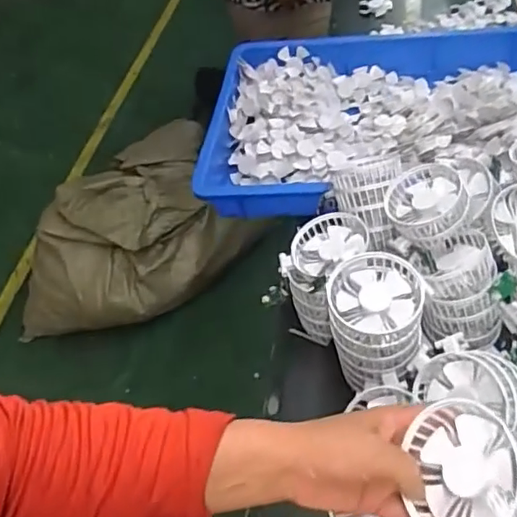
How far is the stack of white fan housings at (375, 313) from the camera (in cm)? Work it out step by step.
Endpoints: (376, 251), (376, 385)
Actual span ≈ 13.6 cm
Span in the image = 385 − 251 = 134 px
Focal length ≈ 540 px
Distance = focal length × actual span / span in the image = 540 × 13.6 / 134 = 54.8 cm
